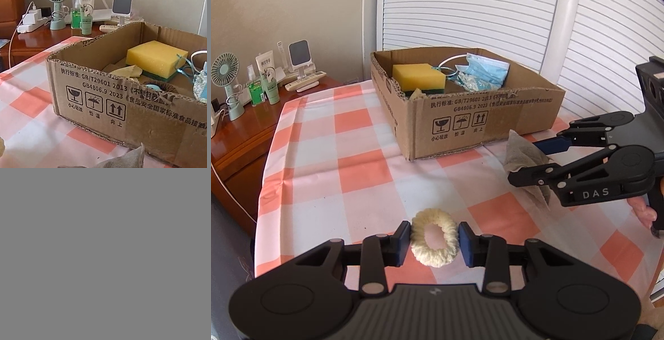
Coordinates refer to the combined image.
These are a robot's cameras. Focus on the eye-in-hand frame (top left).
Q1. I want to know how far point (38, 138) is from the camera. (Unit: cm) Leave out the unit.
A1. 21.6

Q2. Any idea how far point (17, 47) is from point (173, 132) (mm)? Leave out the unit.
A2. 600

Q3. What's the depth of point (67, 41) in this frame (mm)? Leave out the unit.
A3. 489

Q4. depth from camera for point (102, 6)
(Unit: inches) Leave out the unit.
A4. 35.1

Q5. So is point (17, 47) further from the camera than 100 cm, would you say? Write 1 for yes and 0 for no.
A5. 0

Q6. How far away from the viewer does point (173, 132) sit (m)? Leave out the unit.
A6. 0.162

